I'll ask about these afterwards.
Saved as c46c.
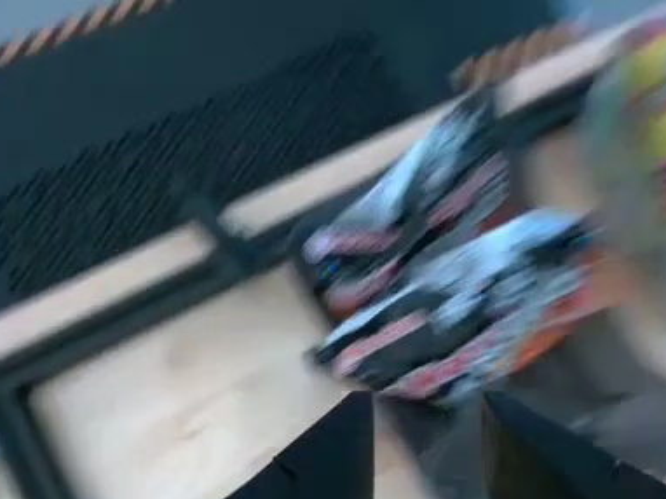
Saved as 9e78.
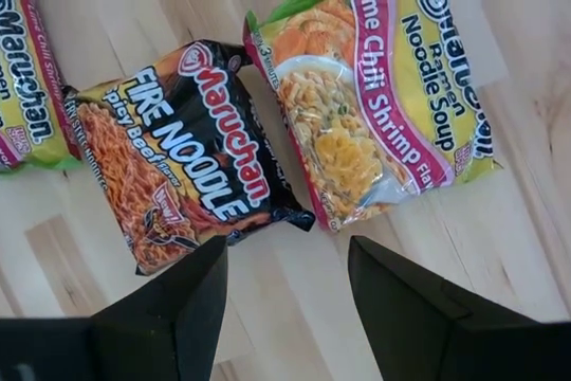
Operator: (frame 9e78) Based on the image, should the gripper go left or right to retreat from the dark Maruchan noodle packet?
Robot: right
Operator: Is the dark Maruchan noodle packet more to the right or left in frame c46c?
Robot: right
